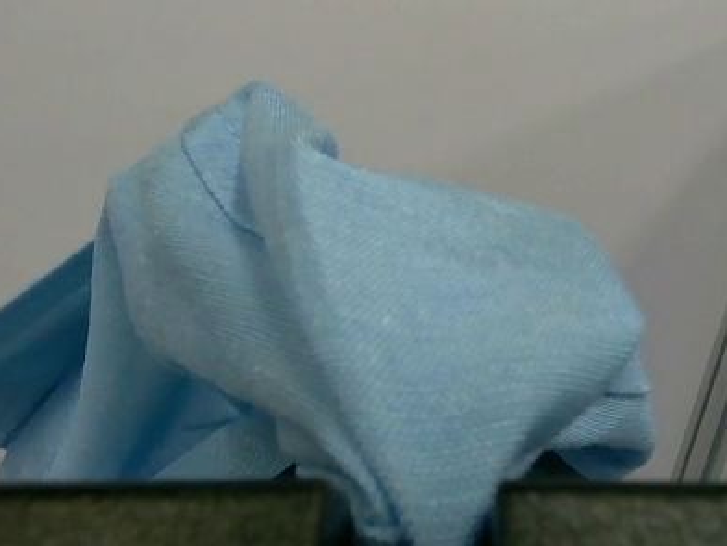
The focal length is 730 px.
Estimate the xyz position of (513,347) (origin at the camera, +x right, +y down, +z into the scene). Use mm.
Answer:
(17, 8, 79)

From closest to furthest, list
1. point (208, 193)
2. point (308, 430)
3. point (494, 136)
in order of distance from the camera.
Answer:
point (308, 430)
point (208, 193)
point (494, 136)

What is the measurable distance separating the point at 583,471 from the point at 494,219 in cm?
3.3

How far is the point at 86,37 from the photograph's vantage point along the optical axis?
0.503 m

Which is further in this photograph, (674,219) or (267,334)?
(674,219)

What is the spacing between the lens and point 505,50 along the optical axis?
20.52 inches

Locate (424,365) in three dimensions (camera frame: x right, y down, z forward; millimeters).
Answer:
(6, 10, 75)

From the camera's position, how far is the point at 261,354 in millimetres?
82

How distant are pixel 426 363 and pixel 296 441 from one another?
0.016 metres

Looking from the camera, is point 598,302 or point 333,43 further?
point 333,43

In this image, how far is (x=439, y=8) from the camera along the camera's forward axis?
1.668 ft

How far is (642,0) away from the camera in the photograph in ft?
1.686

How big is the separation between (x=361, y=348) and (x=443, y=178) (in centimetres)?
48.8

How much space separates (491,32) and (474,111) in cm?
5.8

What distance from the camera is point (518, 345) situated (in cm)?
7.9

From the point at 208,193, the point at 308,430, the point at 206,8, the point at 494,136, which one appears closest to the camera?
the point at 308,430

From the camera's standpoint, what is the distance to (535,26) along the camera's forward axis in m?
0.517

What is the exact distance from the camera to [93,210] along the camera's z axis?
544 millimetres

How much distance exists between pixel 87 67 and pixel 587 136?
364mm

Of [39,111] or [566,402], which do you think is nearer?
[566,402]

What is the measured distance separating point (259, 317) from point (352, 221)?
0.051 ft

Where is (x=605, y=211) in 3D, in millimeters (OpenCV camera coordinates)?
(196, -49, 568)

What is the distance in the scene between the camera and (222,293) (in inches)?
3.49
